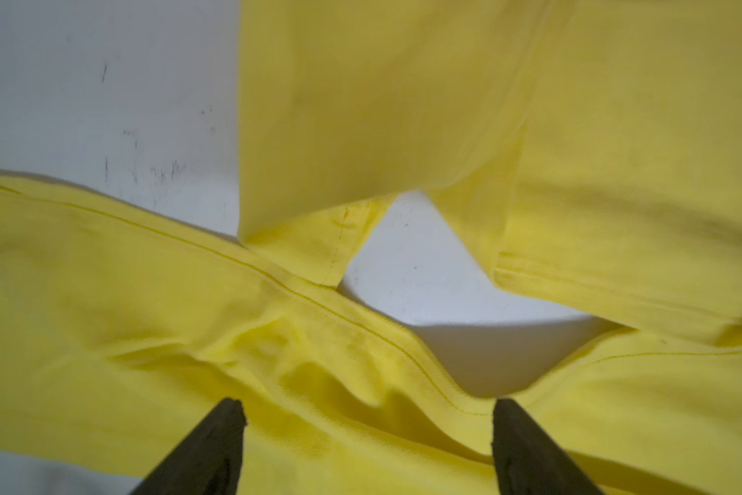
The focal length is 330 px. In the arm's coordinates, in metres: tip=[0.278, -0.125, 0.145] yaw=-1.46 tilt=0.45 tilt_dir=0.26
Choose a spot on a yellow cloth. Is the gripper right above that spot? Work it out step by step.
Yellow cloth: at (116, 319)
Going straight down, the gripper lands at: (379, 302)
Gap right in the picture ~ -0.194 m
Gap up in the picture ~ -0.014 m
Picture right, in the arm's axes = (cos(yaw), sin(yaw)) = (cos(-1.46), sin(-1.46)) = (0.111, -0.994)
Picture up, in the arm's axes = (-sin(yaw), cos(yaw)) = (0.994, 0.111)
Move = gap right * picture right + gap up * picture up = -0.194 * (0.111, -0.994) + (-0.014) * (0.994, 0.111) = (-0.035, 0.191) m
New position = tip + move = (0.278, -0.125) + (-0.035, 0.191) = (0.243, 0.066) m
Distance to move = sqrt((-0.035)**2 + 0.191**2) = 0.194 m
Lined up (within 0.02 m)? 0.194 >= 0.02, so no
